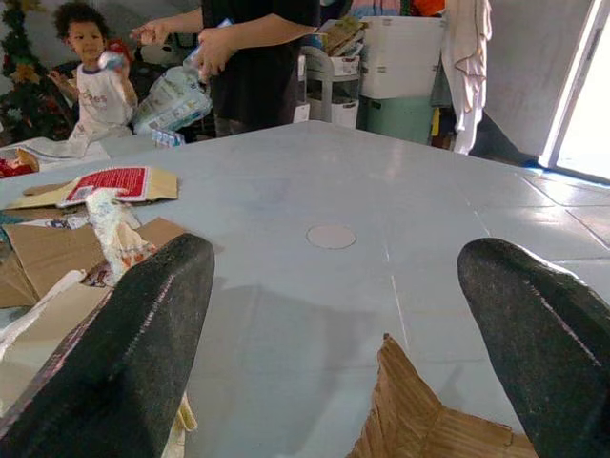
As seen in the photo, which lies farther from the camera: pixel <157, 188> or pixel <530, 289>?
pixel <157, 188>
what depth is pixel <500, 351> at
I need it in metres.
0.086 m
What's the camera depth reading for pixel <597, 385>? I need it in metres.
0.061 m
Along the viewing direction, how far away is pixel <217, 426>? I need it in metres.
0.187 m
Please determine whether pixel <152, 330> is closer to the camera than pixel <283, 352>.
yes
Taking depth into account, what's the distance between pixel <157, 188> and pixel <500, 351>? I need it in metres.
0.412 m
